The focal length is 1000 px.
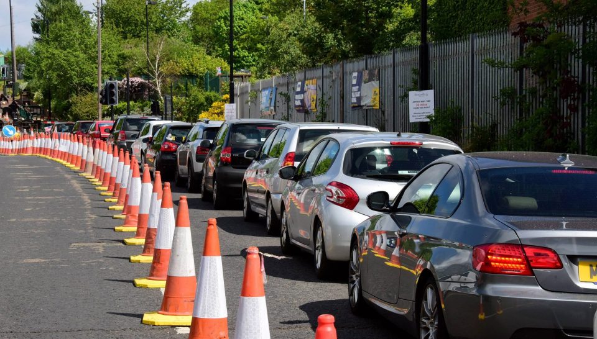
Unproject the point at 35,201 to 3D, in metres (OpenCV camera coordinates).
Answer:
(-5.11, 0.62, 19.39)

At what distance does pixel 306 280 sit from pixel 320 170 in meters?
1.42

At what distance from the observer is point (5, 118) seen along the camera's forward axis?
6153 centimetres

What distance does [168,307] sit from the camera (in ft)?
25.4

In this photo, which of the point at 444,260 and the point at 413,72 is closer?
the point at 444,260

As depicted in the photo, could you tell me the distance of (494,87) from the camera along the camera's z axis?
19922 millimetres

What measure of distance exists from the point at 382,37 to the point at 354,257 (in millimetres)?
27720

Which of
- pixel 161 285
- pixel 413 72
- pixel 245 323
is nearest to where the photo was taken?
pixel 245 323

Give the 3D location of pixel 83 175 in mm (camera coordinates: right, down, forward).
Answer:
(-6062, 167, 28188)

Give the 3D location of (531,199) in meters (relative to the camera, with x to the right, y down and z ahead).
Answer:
(1.38, 0.18, 5.94)

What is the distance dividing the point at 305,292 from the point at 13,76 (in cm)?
6624

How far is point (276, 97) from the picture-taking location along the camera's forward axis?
1597 inches

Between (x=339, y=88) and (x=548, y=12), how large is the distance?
13.9 meters

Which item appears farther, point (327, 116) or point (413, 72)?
point (327, 116)

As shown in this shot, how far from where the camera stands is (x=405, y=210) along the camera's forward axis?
7.16 m

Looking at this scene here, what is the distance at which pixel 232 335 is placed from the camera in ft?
24.0

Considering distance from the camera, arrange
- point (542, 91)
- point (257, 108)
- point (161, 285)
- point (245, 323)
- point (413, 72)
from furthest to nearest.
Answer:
point (257, 108) → point (413, 72) → point (542, 91) → point (161, 285) → point (245, 323)

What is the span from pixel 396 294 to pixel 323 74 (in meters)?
26.5

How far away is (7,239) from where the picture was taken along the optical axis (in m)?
13.3

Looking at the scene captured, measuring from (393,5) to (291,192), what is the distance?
998 inches

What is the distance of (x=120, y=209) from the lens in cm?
1756

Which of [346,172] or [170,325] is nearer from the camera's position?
[170,325]

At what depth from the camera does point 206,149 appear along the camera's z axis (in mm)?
21984
